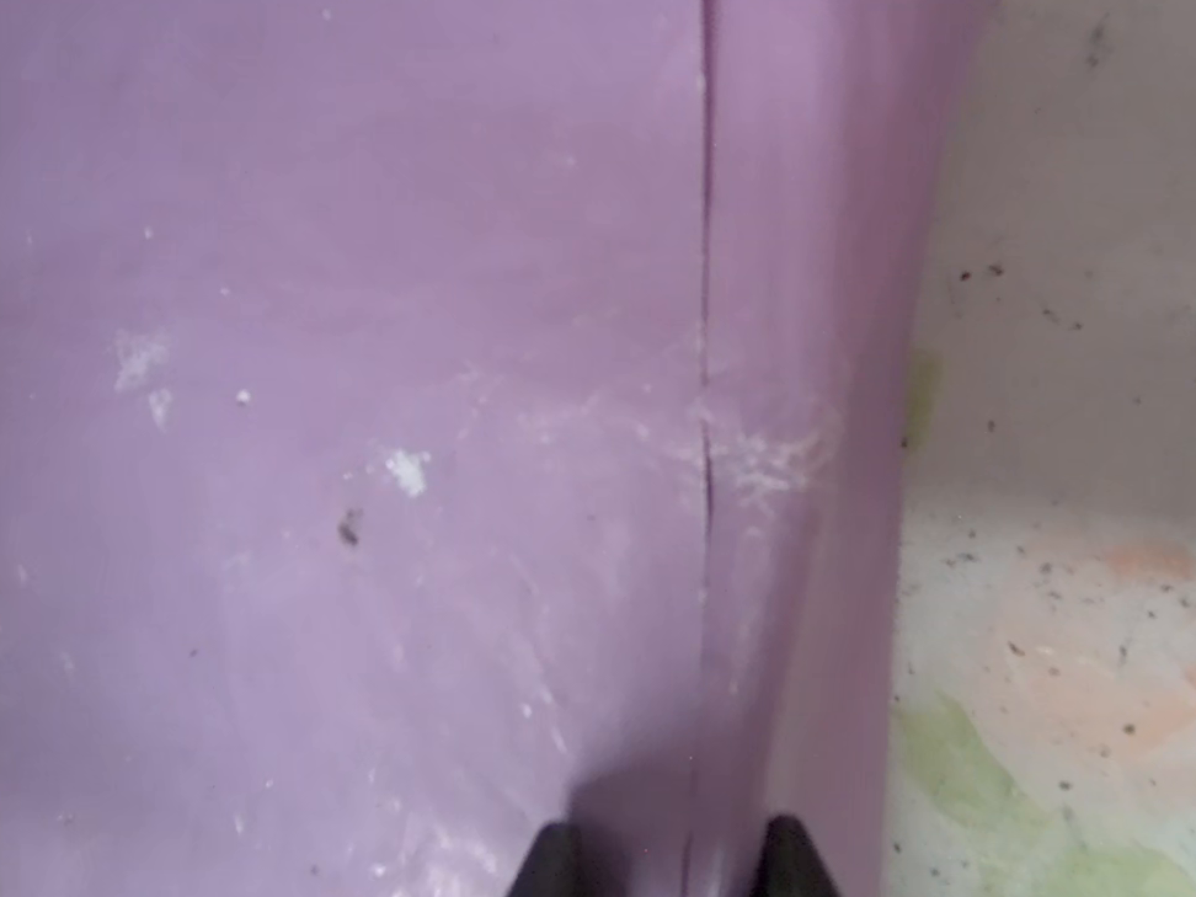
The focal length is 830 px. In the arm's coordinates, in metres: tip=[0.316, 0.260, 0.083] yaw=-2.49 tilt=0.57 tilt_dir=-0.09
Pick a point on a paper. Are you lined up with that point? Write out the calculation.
Paper: pixel (448, 110)
Spot straight below the gripper: (659, 866)
Offset right in the picture ≈ -0.022 m
Offset up in the picture ≈ 0.080 m
Picture right, in the arm's axes = (cos(yaw), sin(yaw)) = (cos(-2.49), sin(-2.49)) = (-0.795, -0.606)
Picture up, in the arm's axes = (-sin(yaw), cos(yaw)) = (0.606, -0.795)
Move = offset right × picture right + offset up × picture up = -0.022 × (-0.795, -0.606) + 0.080 × (0.606, -0.795) = (0.066, -0.050) m
New position = tip + move = (0.316, 0.260) + (0.066, -0.050) = (0.382, 0.210) m
Distance to move = √(0.066² + (-0.050)²) = 0.083 m
Lined up (within 0.02 m)? 0.083 ≥ 0.02, so no
